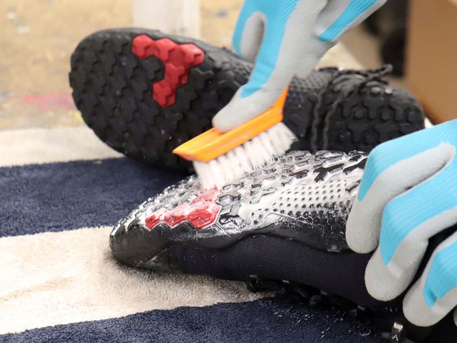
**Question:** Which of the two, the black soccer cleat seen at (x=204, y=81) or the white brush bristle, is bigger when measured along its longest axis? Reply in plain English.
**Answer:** Of the black soccer cleat seen at (x=204, y=81) and the white brush bristle, the object with the longer maximum extent is the black soccer cleat.

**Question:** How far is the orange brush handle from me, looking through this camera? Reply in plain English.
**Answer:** The depth of the orange brush handle is 0.592 metres.

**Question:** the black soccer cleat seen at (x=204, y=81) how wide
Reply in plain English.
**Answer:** The physical width of the black soccer cleat seen at (x=204, y=81) comes out to 0.089 metres.

